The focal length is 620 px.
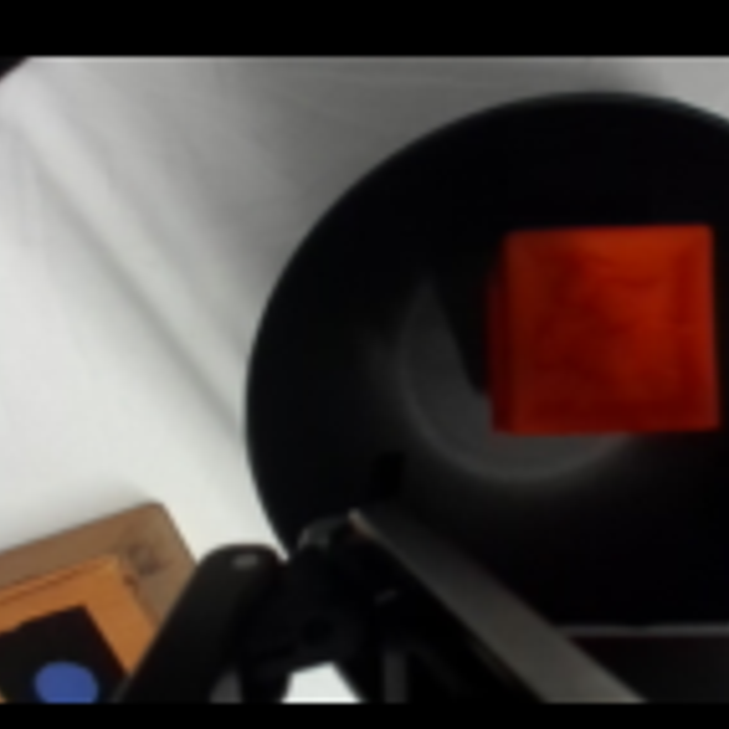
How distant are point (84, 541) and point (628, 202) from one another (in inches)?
8.79

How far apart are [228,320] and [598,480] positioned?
149 mm

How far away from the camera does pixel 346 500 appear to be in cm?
20.1

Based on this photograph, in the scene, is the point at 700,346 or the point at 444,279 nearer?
the point at 700,346

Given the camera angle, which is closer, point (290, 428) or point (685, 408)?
point (685, 408)

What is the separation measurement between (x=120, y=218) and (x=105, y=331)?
0.04m

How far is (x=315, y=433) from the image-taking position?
0.20m

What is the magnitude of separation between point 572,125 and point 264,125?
10.2cm

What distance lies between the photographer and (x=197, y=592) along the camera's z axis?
0.320 ft

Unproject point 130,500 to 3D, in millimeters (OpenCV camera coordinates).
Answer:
(-91, 54, 253)

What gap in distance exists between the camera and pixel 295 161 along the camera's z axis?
21.0 centimetres

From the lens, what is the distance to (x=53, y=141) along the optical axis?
216mm

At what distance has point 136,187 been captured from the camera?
21.8cm

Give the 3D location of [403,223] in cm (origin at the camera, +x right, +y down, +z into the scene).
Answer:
(1.2, -4.2, 18.6)

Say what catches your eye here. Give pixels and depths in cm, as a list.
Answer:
- red cube (603, 331): 14.8 cm
- small wooden block (48, 623): 22.7 cm
- black bowl (346, 356): 20.7 cm

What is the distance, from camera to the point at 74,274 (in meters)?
0.23

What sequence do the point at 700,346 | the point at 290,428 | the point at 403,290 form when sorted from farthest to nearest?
the point at 403,290, the point at 290,428, the point at 700,346

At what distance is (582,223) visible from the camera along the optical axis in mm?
200
